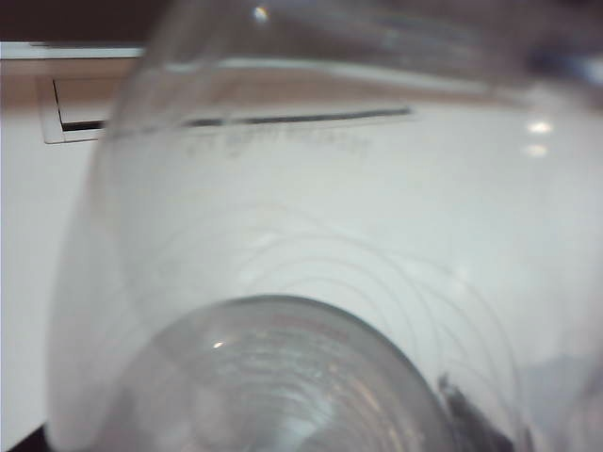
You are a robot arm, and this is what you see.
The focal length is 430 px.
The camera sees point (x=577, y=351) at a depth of twenty-eight centimetres.
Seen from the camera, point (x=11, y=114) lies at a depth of thirty-six centimetres.
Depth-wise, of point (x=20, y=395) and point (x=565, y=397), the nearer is point (x=20, y=395).
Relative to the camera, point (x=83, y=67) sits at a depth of forty-four centimetres.
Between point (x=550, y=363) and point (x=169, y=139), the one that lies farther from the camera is point (x=169, y=139).
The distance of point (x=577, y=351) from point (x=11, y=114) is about forty-seven centimetres.
